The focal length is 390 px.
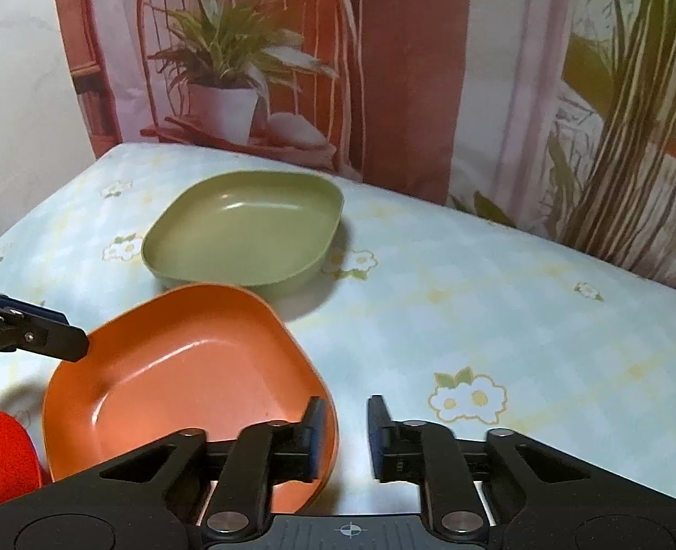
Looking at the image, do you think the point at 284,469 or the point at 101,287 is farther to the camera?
the point at 101,287

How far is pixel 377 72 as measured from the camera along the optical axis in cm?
38.5

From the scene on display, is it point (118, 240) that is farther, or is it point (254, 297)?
point (118, 240)

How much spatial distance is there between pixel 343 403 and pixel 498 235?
8.34 inches

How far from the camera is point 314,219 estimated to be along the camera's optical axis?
0.323 m

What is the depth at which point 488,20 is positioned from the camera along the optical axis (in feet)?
0.943

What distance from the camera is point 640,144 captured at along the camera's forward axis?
26.9 cm

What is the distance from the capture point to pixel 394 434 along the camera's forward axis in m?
0.095

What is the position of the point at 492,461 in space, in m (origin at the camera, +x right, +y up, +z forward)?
(0.034, -0.041, 0.077)

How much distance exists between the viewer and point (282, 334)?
182 mm

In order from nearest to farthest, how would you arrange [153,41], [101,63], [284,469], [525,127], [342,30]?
1. [284,469]
2. [525,127]
3. [342,30]
4. [153,41]
5. [101,63]

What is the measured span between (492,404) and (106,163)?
551mm

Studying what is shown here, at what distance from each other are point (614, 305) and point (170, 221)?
367 mm

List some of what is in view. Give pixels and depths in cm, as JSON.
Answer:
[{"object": "printed curtain", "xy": [418, 45], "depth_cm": 34.1}, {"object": "pale blue flowered cloth", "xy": [525, 323], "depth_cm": 25.0}]

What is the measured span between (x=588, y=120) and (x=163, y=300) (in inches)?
14.40

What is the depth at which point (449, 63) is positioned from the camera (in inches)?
13.29

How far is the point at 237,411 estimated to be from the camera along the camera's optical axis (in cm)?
17.7

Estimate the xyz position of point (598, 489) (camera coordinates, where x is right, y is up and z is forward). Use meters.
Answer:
(0.048, -0.038, 0.054)
